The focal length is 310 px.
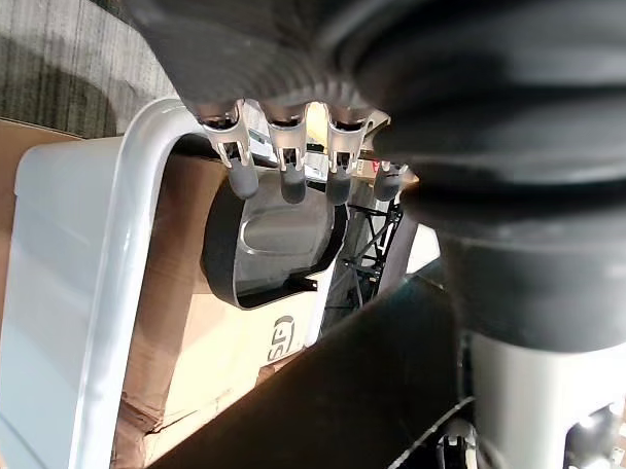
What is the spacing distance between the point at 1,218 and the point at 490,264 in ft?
1.766

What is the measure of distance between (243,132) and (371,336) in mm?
100

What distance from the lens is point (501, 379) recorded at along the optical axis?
5.2 cm

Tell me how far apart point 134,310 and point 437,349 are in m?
0.242

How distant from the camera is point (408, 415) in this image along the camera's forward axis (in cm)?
8.0

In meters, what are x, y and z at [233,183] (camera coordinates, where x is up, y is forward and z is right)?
(0.027, 0.167, -0.042)

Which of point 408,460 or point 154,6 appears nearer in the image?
point 154,6

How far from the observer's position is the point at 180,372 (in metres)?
0.300

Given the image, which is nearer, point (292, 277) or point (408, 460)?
point (408, 460)

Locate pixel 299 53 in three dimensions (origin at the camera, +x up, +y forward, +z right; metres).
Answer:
(0.040, 0.071, -0.003)

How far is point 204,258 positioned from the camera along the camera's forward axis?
0.290 meters

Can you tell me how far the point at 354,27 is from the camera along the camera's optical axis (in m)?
0.056

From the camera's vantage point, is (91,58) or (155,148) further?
(91,58)

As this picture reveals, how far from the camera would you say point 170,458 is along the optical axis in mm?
89

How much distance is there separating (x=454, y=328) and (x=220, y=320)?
284mm

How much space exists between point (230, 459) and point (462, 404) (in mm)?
65

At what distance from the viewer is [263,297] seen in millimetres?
359

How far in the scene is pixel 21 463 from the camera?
0.314 meters

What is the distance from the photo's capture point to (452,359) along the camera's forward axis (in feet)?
0.294

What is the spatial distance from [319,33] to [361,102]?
27mm

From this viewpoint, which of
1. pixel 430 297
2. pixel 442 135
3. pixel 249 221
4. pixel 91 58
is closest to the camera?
pixel 442 135

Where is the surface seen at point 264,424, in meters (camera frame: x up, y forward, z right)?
(-0.056, 0.090, -0.014)

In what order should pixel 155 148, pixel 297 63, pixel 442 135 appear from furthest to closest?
pixel 155 148
pixel 297 63
pixel 442 135
